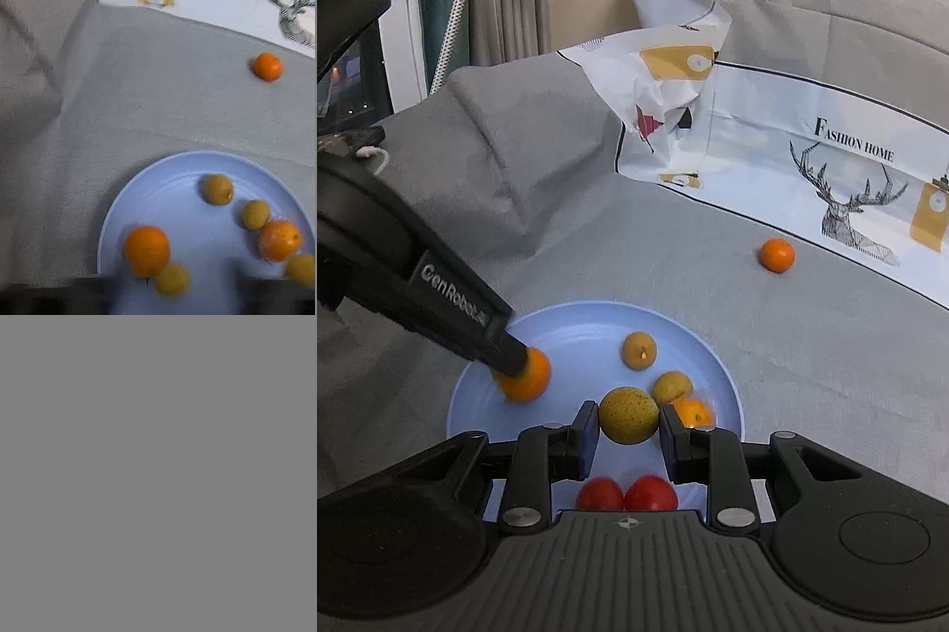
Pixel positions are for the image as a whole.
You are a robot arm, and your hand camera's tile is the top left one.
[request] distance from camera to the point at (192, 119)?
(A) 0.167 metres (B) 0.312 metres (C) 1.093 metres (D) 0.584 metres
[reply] (B) 0.312 metres
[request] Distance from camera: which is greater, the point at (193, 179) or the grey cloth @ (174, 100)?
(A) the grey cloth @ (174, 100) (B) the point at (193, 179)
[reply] (A) the grey cloth @ (174, 100)
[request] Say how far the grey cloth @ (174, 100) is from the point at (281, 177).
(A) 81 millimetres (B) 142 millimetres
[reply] (B) 142 millimetres
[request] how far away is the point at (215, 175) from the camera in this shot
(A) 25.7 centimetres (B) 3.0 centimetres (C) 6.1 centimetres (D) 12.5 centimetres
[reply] (A) 25.7 centimetres
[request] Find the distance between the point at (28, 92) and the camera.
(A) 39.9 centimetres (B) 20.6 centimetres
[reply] (B) 20.6 centimetres
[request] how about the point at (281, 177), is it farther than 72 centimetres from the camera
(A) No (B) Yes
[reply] (A) No
